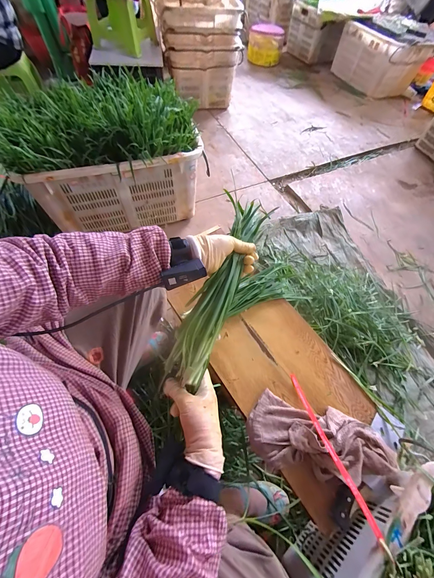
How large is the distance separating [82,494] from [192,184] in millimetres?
1003

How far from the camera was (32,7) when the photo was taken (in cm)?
154.3

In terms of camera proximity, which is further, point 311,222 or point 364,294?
point 311,222

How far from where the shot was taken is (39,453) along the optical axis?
234mm

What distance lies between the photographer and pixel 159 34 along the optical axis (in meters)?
1.44

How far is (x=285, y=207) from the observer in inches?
50.03

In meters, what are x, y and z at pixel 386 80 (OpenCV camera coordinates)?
(1.281, -1.578, 1.821)

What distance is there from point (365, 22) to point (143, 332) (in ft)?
9.11

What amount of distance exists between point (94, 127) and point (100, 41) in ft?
3.47

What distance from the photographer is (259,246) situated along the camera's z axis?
44.06 inches

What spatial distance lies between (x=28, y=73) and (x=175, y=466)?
214.2 cm

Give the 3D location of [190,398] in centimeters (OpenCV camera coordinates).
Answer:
(-4.3, 17.5, 38.9)

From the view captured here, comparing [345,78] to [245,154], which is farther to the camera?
[345,78]

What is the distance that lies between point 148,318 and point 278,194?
3.549 feet

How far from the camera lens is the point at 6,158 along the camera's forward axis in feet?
2.44

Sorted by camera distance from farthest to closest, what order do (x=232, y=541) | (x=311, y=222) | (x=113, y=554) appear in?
(x=311, y=222) > (x=232, y=541) > (x=113, y=554)

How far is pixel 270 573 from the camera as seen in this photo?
0.35 metres

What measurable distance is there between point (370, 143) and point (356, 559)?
2060 millimetres

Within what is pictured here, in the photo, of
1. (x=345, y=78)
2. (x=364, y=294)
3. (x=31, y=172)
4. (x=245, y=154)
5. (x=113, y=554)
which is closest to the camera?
(x=113, y=554)

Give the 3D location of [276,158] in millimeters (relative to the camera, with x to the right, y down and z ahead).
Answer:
(364, -801, 1485)

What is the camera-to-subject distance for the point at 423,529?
1.479 feet

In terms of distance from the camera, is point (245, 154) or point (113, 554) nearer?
point (113, 554)

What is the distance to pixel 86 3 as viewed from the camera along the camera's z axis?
1.32m
